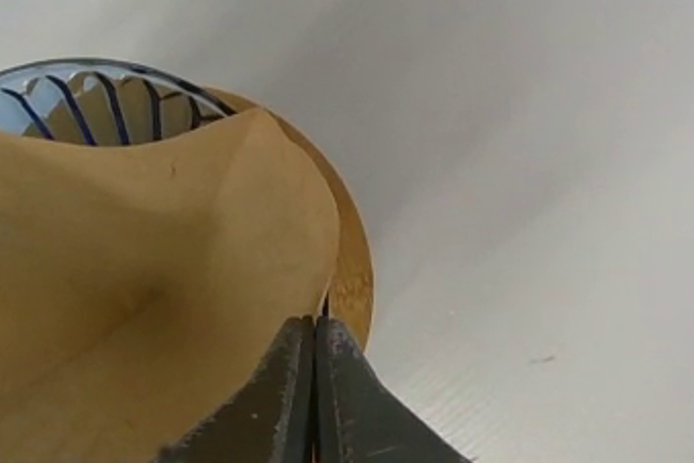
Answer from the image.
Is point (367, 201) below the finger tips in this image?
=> No
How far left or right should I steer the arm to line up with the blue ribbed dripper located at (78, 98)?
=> Left 4.9 centimeters
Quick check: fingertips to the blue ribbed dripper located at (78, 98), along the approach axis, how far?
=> Approximately 4.7 centimeters
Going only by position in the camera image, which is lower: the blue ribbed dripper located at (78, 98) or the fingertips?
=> The fingertips
